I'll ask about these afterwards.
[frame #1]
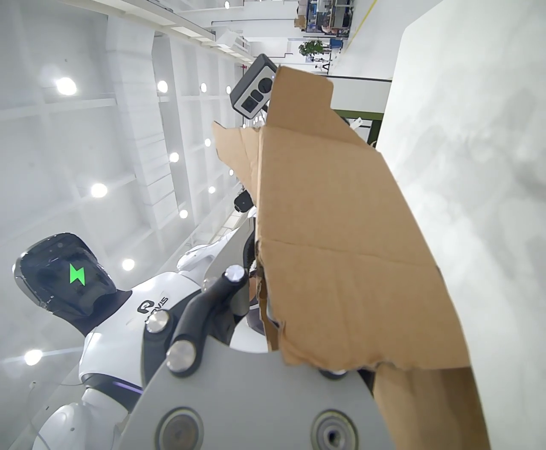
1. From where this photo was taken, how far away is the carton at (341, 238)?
~8 cm
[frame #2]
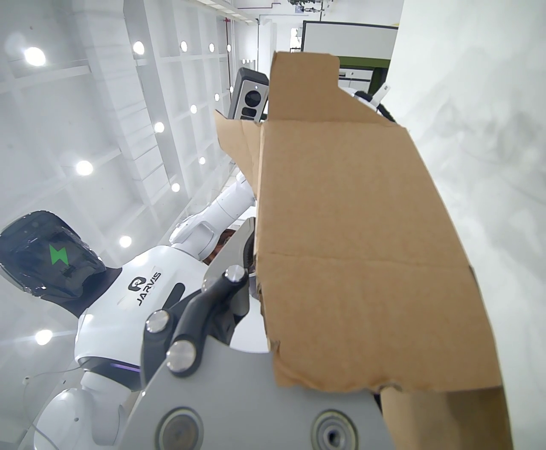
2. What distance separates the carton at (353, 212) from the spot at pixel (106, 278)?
~59 cm
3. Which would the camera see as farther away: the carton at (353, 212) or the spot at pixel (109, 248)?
the spot at pixel (109, 248)
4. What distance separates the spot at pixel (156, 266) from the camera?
~44 cm
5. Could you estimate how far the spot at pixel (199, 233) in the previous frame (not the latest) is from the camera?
~580 cm
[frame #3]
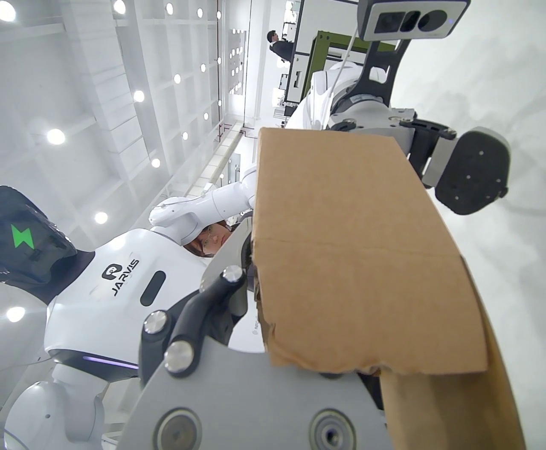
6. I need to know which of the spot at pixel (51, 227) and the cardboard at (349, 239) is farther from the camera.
the spot at pixel (51, 227)
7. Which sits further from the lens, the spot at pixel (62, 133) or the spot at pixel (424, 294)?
the spot at pixel (62, 133)
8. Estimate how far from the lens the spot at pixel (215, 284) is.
~8 cm
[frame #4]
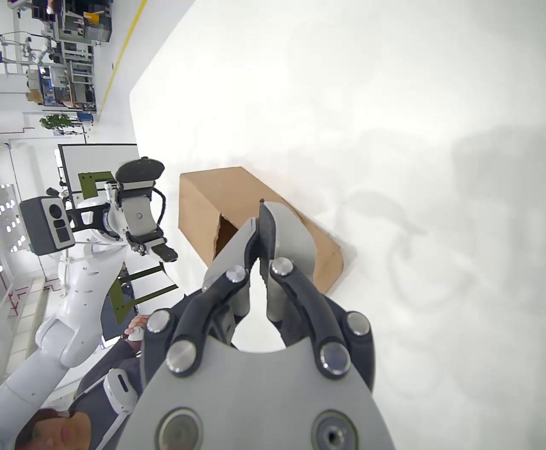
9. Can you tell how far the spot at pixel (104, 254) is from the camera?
~37 cm
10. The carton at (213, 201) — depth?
~19 cm
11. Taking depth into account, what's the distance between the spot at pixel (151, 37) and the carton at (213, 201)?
~263 cm
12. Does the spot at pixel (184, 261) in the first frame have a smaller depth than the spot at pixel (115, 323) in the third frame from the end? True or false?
false
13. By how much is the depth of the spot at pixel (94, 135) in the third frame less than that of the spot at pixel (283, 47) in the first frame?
209 cm
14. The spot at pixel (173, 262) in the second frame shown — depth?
~46 cm
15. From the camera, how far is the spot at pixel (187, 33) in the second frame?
~473 cm
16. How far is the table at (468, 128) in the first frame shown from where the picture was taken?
~25 cm
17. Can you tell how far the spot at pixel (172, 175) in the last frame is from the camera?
~46 cm
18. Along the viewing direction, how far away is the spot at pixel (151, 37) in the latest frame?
~186 cm
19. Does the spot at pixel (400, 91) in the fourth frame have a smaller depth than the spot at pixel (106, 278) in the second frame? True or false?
true
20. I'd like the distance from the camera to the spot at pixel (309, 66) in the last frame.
~17 cm
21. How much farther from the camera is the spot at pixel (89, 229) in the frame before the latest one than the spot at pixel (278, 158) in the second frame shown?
361 cm
